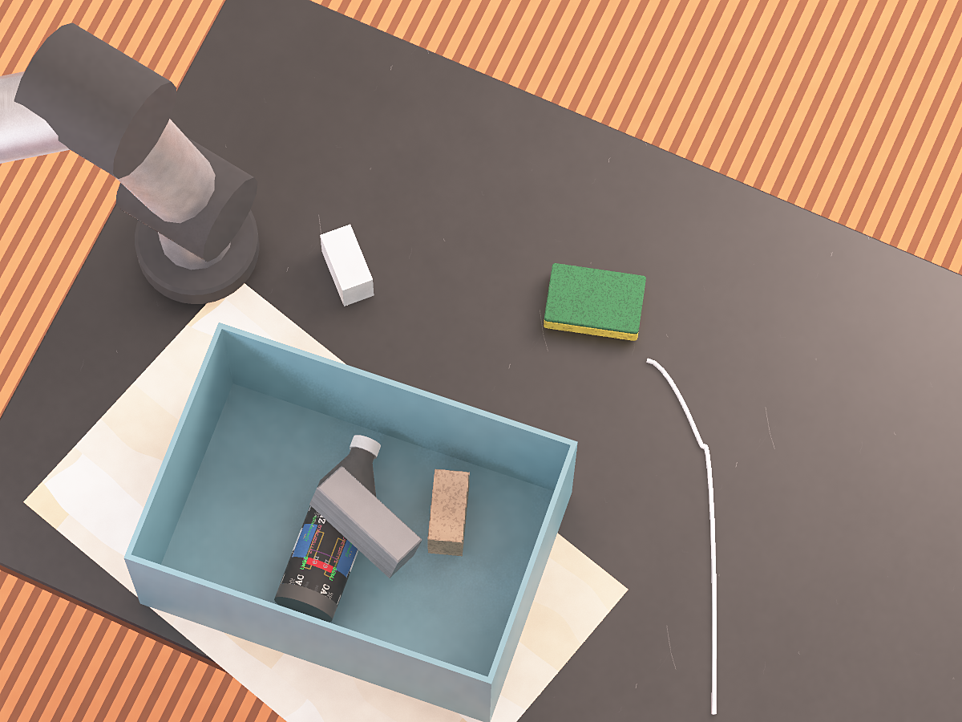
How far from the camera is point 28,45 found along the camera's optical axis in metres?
4.375

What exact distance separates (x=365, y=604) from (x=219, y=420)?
25.2 centimetres

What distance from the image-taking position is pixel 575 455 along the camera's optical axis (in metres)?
3.129

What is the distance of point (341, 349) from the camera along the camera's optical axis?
330.3cm

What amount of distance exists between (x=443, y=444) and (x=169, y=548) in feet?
0.992

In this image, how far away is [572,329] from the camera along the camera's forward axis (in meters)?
3.302

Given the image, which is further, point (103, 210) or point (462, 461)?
point (103, 210)

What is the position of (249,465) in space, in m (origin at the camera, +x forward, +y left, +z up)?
(3.255, 0.241, -0.109)

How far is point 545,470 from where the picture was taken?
3.193 meters

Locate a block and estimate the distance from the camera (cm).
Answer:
(347, 265), 328.5 cm

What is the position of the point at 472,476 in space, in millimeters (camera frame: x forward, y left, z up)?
(3253, 9, -121)

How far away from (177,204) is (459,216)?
1.278ft

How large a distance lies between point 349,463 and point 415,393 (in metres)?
0.140

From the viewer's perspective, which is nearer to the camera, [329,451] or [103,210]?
[329,451]

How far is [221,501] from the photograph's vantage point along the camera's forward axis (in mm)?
3242

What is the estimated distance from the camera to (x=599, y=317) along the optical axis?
328.9 cm

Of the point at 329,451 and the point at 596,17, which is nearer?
the point at 329,451

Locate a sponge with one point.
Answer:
(594, 302)

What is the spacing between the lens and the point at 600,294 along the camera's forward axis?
329.7cm
